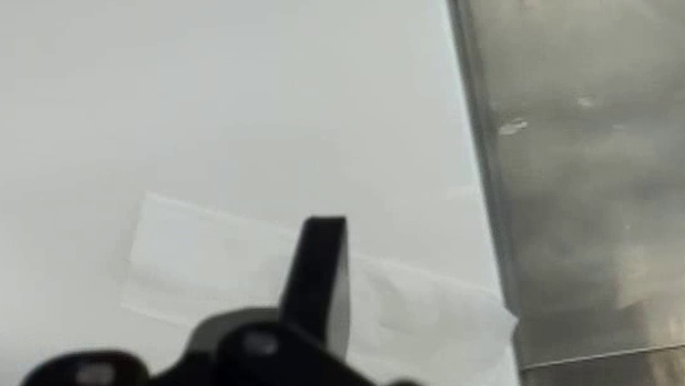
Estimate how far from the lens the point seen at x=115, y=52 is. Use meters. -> 0.536 m.
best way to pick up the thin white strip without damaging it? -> Pinch a loose edge gently
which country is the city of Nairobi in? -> Nairobi is in Kenya.
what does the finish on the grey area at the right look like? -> It's shiny and metallic-looking, with blotchy reflections and a few light marks.
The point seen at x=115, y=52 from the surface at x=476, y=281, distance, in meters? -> I'd say 0.250 m.
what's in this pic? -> A black gripper is over a white surface with a thin, wrinkled white strip lying on it, next to a shiny grey metallic-looking area on the right.
